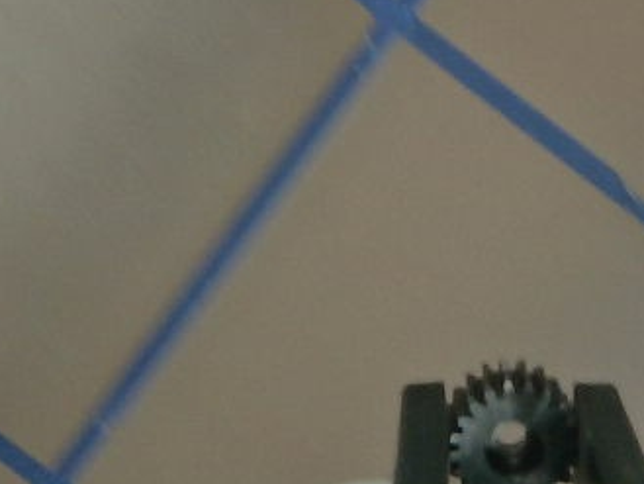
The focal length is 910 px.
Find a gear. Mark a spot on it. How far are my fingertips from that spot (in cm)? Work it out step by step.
Where the fingertips would meet: pixel (509, 441), depth ≈ 16.0 cm
Gear: pixel (509, 412), depth ≈ 14.4 cm
Ahead = object depth - fingertip depth = 14.4 - 16.0 = -1.6 cm
Right of the fingertips ≈ -0.1 cm
Down from the fingertips ≈ -1.1 cm
Total distance = √(ahead² + right² + down²) = √((-1.6)² + (-0.1)² + (-1.1)²) = 1.9 cm
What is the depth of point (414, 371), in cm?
36.3
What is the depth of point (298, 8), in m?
0.350
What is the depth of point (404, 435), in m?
0.138
